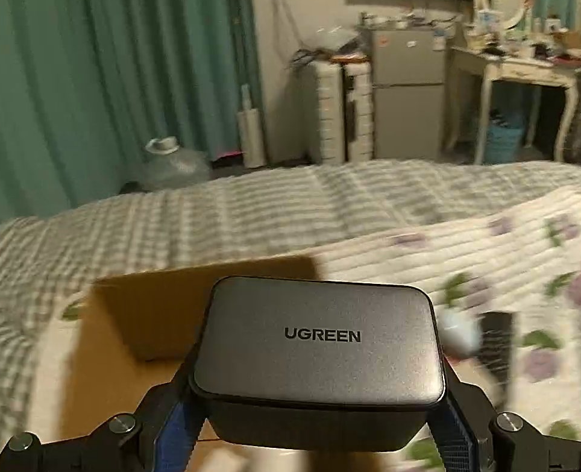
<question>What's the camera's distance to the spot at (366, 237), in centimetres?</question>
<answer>38.6</answer>
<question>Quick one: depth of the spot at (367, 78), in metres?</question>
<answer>1.627</answer>
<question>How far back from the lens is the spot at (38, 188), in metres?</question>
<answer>1.164</answer>
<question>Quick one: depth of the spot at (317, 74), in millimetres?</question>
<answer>1592</answer>
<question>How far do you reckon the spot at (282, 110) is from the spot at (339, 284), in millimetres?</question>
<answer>2120</answer>
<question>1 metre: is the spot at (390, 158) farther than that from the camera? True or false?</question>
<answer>true</answer>
